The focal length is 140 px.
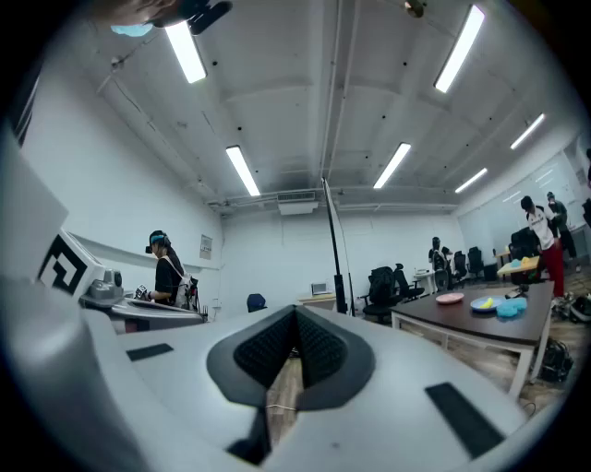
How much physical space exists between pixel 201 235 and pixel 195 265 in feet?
2.498

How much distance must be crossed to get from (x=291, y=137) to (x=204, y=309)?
406.3 cm

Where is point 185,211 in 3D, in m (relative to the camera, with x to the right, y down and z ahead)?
(-2.407, -0.537, 2.497)

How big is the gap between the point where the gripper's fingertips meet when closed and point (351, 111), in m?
2.939

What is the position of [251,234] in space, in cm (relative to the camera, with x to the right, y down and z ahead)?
(-130.0, -5.3, 385.6)

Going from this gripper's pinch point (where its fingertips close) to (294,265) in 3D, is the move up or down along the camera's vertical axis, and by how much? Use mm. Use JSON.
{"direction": "down", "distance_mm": 721}

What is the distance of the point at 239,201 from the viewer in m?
3.600

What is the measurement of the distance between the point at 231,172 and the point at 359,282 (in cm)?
408.1

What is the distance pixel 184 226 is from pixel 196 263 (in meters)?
0.865

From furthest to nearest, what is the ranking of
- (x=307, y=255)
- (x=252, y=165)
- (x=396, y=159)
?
(x=307, y=255) → (x=252, y=165) → (x=396, y=159)

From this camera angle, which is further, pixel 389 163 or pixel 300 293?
pixel 300 293

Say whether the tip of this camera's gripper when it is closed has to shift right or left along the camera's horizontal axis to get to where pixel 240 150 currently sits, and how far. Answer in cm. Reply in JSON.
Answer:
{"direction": "left", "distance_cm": 79.9}

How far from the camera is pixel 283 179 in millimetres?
3348

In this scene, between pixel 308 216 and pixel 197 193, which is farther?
pixel 308 216

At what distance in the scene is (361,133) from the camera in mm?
2251

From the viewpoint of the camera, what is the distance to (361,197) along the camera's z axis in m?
3.849

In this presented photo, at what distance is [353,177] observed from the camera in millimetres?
3582

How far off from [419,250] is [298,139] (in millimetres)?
4514

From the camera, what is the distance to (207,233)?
3.223 meters

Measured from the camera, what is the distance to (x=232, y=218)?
158.31 inches

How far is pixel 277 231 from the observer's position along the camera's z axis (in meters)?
3.855

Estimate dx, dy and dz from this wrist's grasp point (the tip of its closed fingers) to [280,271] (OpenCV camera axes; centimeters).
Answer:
(-43.8, 86.4, 345.4)

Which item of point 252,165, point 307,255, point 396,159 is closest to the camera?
point 396,159

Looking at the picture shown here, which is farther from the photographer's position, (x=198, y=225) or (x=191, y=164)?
(x=198, y=225)

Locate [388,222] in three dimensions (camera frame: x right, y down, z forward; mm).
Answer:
(2735, -419, 3750)

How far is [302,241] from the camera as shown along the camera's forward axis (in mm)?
3764

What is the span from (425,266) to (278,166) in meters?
5.013
